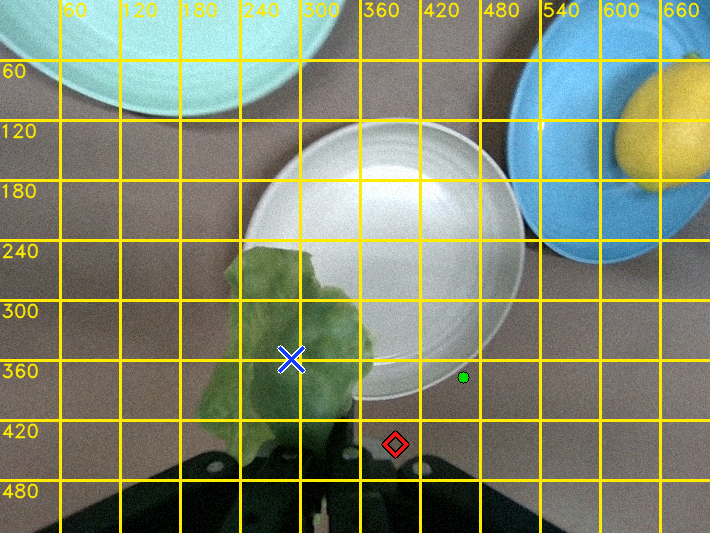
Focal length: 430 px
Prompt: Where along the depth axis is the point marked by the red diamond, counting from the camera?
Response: approx. 362 millimeters

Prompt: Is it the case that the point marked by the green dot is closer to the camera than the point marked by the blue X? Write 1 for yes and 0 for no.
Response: 0

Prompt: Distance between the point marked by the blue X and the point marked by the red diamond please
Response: approx. 270 millimeters

